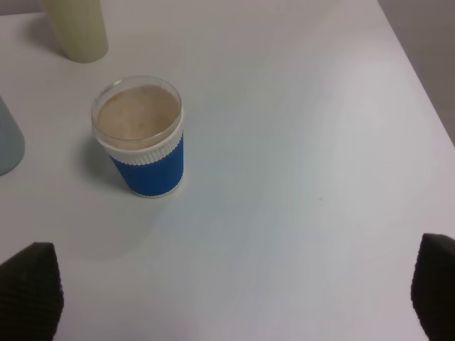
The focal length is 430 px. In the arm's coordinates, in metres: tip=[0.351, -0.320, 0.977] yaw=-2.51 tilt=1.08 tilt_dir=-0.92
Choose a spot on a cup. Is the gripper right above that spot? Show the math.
Cup: pixel (149, 163)
Spot straight below the gripper: below the picture
Error right in the picture ≈ -0.070 m
Error up in the picture ≈ 0.174 m
Picture right, in the arm's axes = (cos(yaw), sin(yaw)) = (cos(-2.51), sin(-2.51)) = (-0.807, -0.590)
Picture up, in the arm's axes = (-sin(yaw), cos(yaw)) = (0.590, -0.807)
Move = error right · picture right + error up · picture up = -0.070 · (-0.807, -0.590) + 0.174 · (0.590, -0.807) = (0.159, -0.099) m
New position = tip + move = (0.351, -0.320) + (0.159, -0.099) = (0.510, -0.419) m
Distance to move = √(0.159² + (-0.099)²) = 0.187 m
Lined up (within 0.02 m)? 0.187 ≥ 0.02, so no
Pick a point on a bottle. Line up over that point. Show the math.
Bottle: pixel (11, 138)
Spot straight below the gripper: below the picture
Error right in the picture ≈ -0.211 m
Error up in the picture ≈ 0.234 m
Picture right, in the arm's axes = (cos(yaw), sin(yaw)) = (cos(-2.51), sin(-2.51)) = (-0.807, -0.590)
Picture up, in the arm's axes = (-sin(yaw), cos(yaw)) = (0.590, -0.807)
Move = error right · picture right + error up · picture up = -0.211 · (-0.807, -0.590) + 0.234 · (0.590, -0.807) = (0.308, -0.064) m
New position = tip + move = (0.351, -0.320) + (0.308, -0.064) = (0.659, -0.384) m
Distance to move = √(0.308² + (-0.064)²) = 0.315 m
Lined up already (within 0.02 m)? 0.315 ≥ 0.02, so no
